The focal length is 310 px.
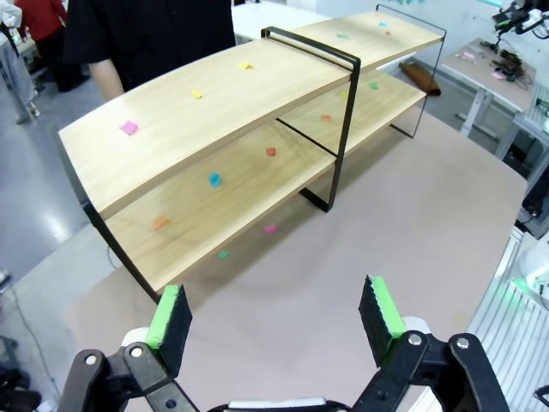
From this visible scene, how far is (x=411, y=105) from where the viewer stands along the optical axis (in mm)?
700

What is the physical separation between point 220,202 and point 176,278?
0.146 metres

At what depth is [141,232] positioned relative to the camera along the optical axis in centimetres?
47.0

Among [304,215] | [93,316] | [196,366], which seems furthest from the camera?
[304,215]

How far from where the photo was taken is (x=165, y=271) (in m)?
0.428

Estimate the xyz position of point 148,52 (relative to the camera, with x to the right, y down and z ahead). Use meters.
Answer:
(-0.348, -0.437, 0.738)

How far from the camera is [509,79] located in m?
1.449

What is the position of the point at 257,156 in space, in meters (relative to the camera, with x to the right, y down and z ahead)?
(-0.031, -0.101, 0.576)

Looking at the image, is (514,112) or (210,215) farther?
(514,112)

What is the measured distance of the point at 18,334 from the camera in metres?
1.168

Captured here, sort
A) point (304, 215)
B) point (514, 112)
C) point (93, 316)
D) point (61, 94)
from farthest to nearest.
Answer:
point (61, 94)
point (514, 112)
point (304, 215)
point (93, 316)

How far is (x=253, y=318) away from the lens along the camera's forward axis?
548mm

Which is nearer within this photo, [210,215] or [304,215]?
[210,215]

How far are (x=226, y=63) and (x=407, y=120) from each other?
703 millimetres

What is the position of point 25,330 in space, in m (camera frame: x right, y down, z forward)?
(-1.334, 0.644, 1.187)

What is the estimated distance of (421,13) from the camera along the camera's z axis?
240.8 cm

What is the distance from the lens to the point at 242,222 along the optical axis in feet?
1.579

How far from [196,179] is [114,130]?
0.210m

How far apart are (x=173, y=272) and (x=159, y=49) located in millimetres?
648

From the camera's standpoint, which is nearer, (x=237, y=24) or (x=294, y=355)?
(x=294, y=355)

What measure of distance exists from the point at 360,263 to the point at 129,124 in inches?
19.52

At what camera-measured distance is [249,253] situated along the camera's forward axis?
0.633 metres

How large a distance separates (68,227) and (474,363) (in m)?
2.050
